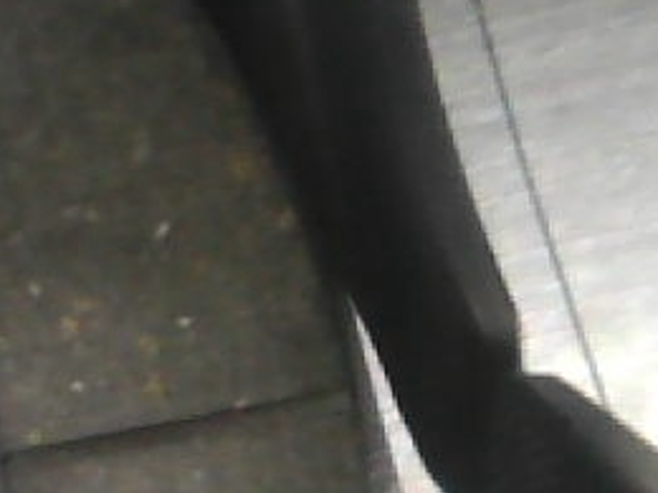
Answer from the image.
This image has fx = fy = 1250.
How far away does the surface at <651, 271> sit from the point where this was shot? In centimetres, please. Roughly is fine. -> 14 cm
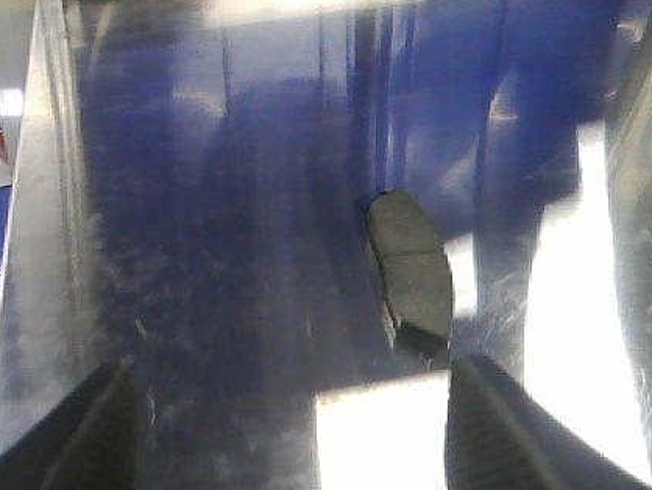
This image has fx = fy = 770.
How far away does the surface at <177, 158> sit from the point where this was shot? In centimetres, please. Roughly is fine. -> 46 cm
